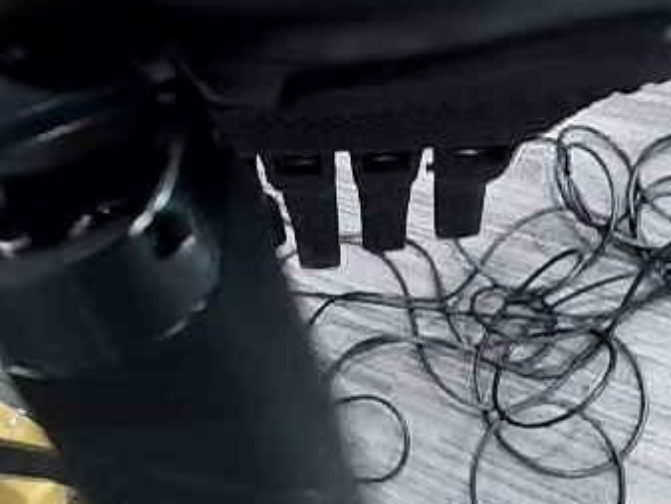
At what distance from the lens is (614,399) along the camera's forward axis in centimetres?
56.3

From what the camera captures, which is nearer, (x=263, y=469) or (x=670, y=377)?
(x=263, y=469)

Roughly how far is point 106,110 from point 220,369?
1.28 inches

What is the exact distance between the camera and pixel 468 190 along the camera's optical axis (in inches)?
4.64

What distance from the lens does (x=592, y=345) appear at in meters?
0.584

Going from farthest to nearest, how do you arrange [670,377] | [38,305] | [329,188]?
[670,377] → [329,188] → [38,305]

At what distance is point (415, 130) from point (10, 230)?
4.9 cm

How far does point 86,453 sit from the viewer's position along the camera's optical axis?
74mm

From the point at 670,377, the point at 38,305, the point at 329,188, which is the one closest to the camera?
the point at 38,305

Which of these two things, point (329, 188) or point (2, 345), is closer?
point (2, 345)

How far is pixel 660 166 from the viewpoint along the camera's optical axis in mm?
642

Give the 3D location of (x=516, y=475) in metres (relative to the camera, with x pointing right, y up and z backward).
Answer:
(0.168, -0.207, -0.555)

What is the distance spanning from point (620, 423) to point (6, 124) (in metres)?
0.597

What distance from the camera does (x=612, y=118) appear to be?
67.9 centimetres

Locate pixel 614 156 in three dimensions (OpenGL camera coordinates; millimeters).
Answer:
(293, 100, -660)

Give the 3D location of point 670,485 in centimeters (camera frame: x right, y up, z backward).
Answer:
(29.2, -20.4, -52.7)

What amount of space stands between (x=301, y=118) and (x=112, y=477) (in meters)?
0.051

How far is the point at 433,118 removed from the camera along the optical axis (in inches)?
2.88

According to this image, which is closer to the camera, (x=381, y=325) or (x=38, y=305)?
(x=38, y=305)

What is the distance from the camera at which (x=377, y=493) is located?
0.575m

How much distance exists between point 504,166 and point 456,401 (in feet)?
1.722

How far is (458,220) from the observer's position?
135 mm

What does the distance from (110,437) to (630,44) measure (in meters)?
0.071
